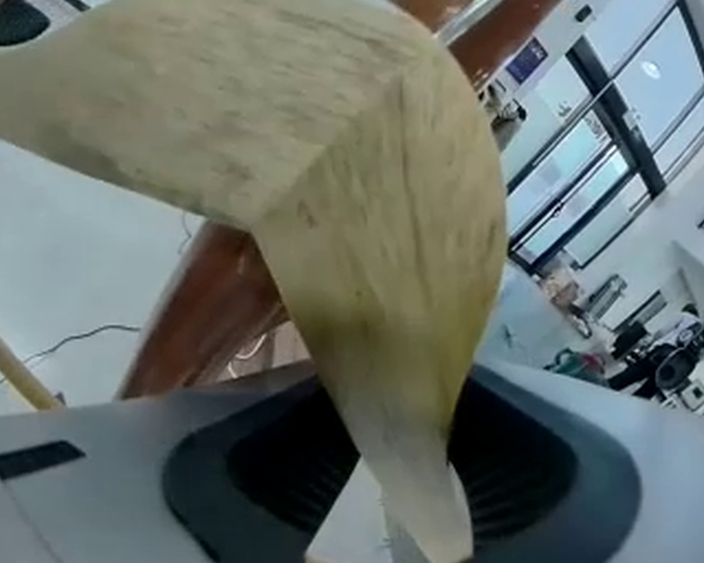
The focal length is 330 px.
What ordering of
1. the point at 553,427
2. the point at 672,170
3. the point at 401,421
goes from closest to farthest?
the point at 553,427, the point at 401,421, the point at 672,170

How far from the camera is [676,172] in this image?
10.498ft

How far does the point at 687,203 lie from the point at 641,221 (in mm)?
840

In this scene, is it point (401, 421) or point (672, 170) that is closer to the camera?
point (401, 421)

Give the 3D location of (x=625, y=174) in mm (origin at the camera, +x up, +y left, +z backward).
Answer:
(1185, -3541, -3283)

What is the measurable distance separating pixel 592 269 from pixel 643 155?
6.289 feet

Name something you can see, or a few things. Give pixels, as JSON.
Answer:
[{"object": "hanger", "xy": [306, 126]}]

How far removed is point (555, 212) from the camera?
3732mm

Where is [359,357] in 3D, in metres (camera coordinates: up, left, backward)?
(-0.017, -0.002, -0.078)

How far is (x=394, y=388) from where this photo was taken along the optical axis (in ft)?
0.269

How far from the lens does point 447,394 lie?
0.083 metres

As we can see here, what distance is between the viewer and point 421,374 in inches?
3.14

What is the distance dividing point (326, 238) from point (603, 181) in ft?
15.539

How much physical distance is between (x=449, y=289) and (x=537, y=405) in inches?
1.42

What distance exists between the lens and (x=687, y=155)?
3.033 m

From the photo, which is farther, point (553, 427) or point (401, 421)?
point (401, 421)

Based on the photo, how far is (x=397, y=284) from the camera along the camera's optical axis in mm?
68

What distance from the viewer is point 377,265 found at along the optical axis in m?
0.066
